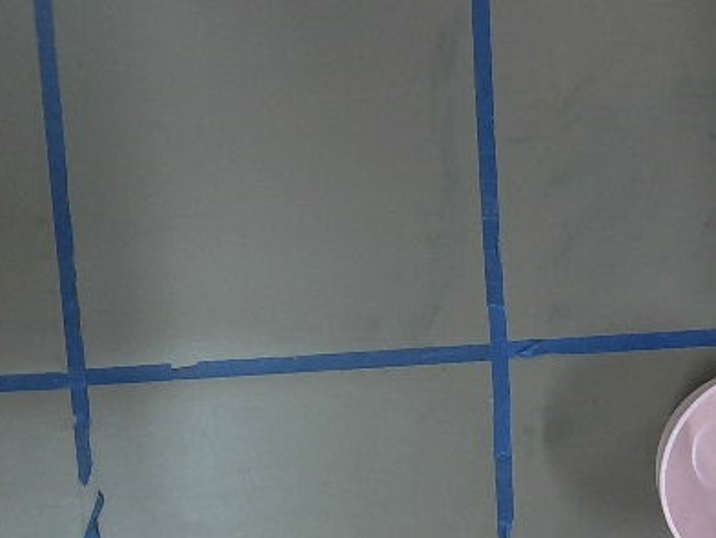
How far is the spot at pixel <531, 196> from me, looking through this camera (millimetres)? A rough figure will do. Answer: 478mm.
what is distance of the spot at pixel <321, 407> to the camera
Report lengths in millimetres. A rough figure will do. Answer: 489mm.
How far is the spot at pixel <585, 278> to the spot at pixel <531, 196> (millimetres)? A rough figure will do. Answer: 56mm.
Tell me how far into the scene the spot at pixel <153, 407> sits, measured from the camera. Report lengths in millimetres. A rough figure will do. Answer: 494mm.
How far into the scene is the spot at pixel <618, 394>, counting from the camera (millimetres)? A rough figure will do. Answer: 480mm.
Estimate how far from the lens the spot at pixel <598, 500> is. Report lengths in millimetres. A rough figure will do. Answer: 483mm.
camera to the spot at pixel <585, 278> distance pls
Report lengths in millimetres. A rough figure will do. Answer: 478mm.
